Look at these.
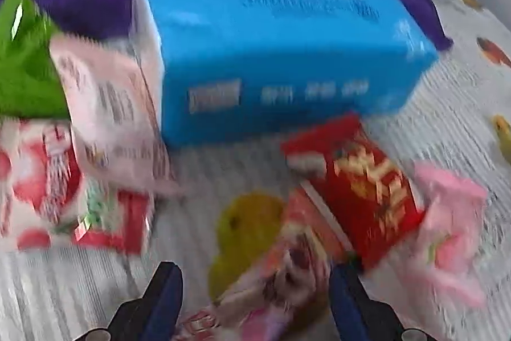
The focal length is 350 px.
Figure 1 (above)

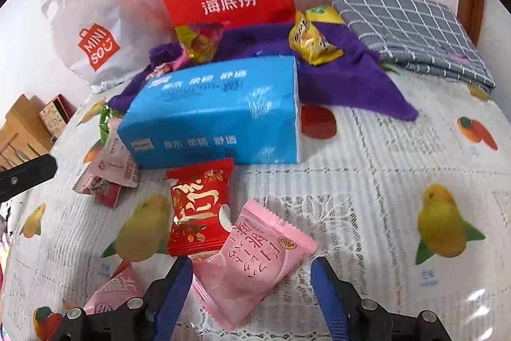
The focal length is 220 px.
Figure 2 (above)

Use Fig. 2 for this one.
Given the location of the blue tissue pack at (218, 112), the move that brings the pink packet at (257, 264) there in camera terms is 26 mm to the left, 96 mm up and 22 mm forward.
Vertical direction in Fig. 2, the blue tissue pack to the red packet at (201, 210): down.
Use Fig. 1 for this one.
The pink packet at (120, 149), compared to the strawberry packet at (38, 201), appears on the right side in the image.
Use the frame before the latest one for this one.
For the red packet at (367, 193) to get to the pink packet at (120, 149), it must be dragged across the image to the left.
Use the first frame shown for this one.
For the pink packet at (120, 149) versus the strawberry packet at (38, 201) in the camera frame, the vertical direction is up.
